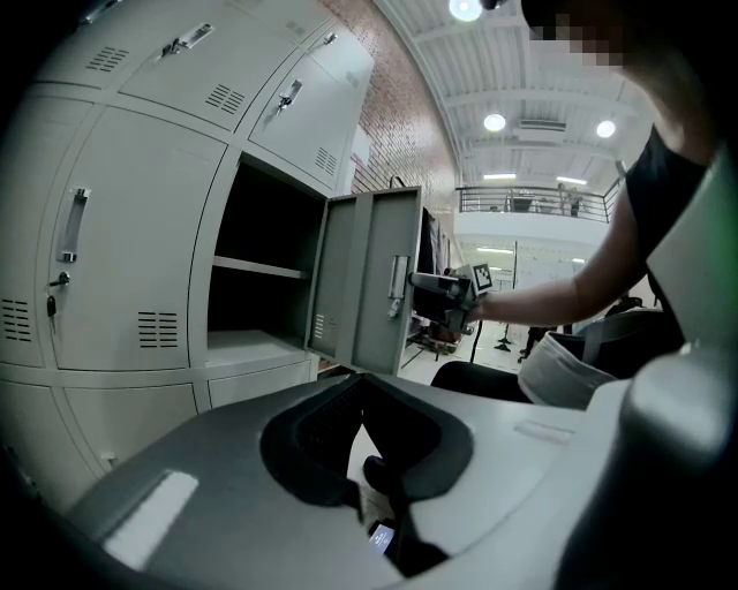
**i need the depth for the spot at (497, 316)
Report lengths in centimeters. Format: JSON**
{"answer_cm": 31.8}

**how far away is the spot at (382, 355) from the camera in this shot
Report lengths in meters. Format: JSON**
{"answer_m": 0.345}

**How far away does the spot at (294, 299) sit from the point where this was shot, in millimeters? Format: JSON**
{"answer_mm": 512}

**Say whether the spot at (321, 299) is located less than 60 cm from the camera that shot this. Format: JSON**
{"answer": true}

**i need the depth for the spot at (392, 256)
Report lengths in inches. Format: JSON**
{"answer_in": 13.6}

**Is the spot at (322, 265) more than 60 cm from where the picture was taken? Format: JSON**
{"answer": false}

